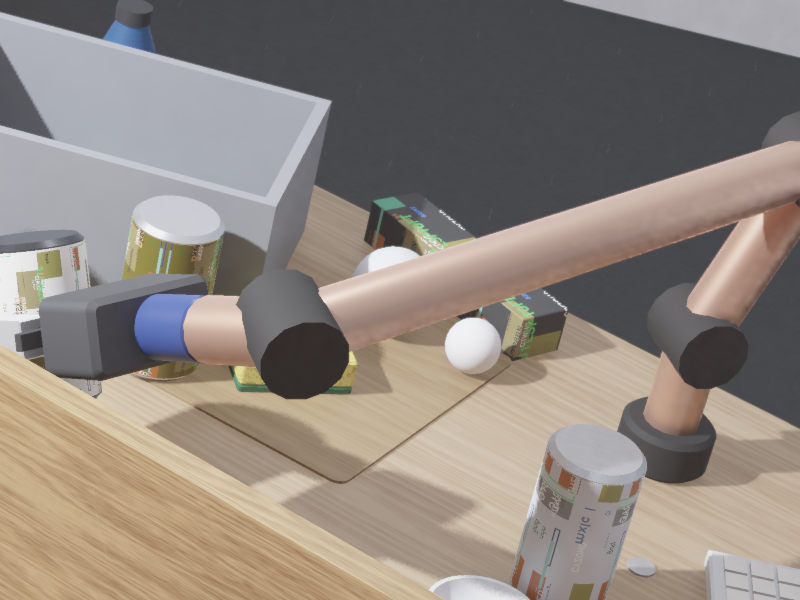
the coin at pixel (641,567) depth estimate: 1.7 m
